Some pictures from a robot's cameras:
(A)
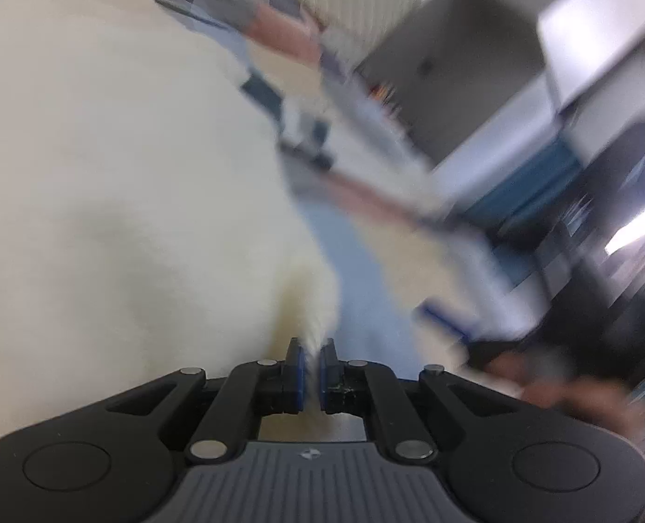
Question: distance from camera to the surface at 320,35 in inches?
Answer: 43.6 in

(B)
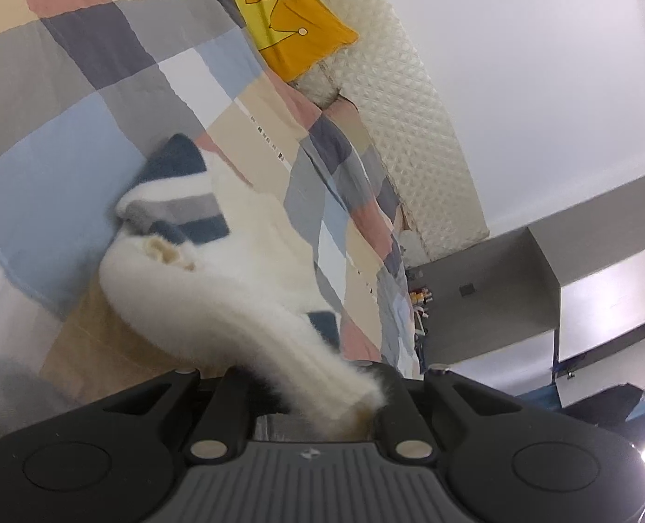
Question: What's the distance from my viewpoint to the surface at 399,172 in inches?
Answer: 61.0 in

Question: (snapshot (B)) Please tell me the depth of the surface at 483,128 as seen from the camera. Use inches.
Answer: 57.6 in

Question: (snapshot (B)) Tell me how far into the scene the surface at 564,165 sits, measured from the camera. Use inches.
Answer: 59.5 in

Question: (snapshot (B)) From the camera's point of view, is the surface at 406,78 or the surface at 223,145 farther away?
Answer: the surface at 406,78

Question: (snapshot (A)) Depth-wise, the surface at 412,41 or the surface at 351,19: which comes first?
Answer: the surface at 351,19

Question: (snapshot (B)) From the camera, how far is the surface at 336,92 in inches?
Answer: 51.8 in

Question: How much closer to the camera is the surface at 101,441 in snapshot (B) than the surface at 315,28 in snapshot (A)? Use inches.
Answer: 39.1 in

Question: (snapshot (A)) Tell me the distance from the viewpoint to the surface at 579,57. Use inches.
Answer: 44.0 in

